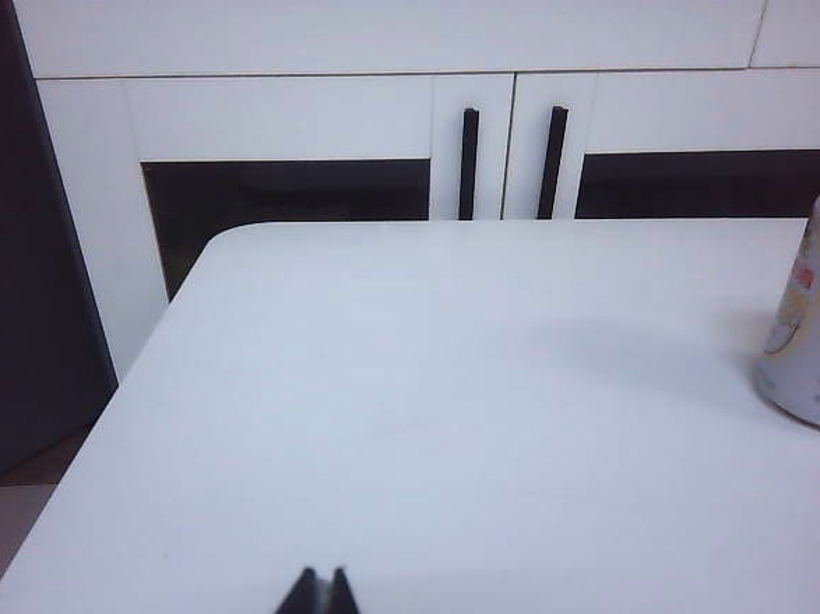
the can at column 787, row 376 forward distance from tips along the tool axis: 19.7 centimetres
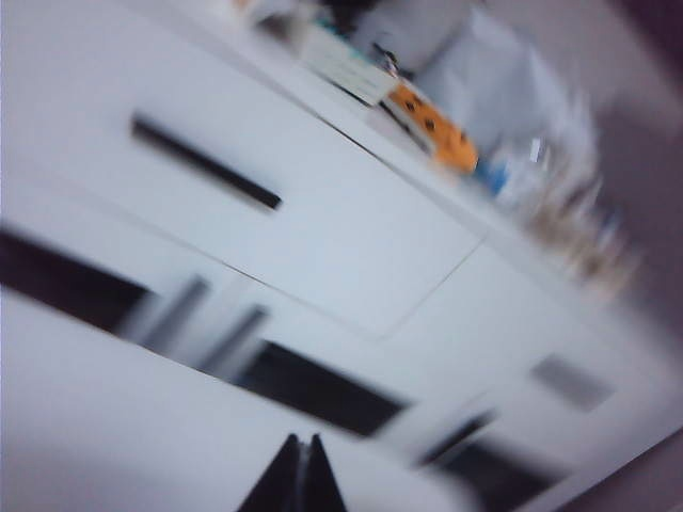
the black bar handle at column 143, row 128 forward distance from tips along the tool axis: 36.9 centimetres
